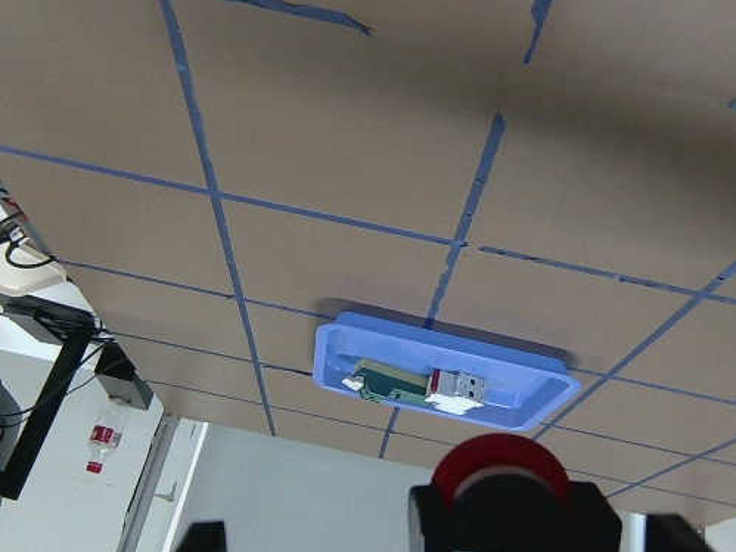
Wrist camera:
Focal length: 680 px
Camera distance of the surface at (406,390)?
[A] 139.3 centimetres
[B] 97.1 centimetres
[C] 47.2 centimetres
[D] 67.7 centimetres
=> B
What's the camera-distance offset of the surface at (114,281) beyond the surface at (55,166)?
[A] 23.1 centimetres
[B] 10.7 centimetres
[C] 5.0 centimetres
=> A
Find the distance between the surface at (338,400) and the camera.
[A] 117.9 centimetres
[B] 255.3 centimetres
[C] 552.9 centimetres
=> A
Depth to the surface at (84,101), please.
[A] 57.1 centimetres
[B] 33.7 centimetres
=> A
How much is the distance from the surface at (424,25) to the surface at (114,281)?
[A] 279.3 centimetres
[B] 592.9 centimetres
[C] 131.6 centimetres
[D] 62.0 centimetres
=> D
